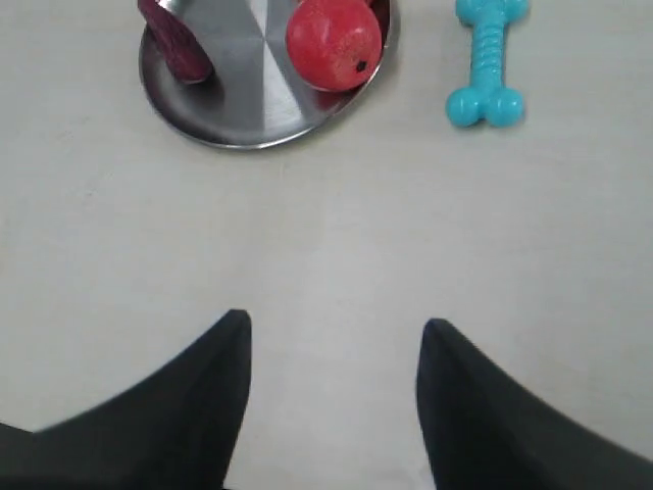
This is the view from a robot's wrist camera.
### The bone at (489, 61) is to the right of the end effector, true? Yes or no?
yes

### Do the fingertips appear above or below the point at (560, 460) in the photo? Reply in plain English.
The fingertips appear above the point at (560, 460) in the photo.

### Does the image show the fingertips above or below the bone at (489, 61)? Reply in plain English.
In the image, the fingertips are below the bone at (489, 61).

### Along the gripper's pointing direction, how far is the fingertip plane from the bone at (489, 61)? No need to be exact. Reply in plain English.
Counting only the direction the gripper points, the bone at (489, 61) is ahead of the jaw tips by 0.33 m.

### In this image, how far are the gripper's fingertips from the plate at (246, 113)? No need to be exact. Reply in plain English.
Distance from the claw tips to the plate at (246, 113) is estimated at 0.39 m.

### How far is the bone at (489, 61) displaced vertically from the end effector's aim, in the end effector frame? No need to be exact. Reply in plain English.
Seen from the wrist camera, the bone at (489, 61) sits off the gripper axis vertically, at 0.05 m up.

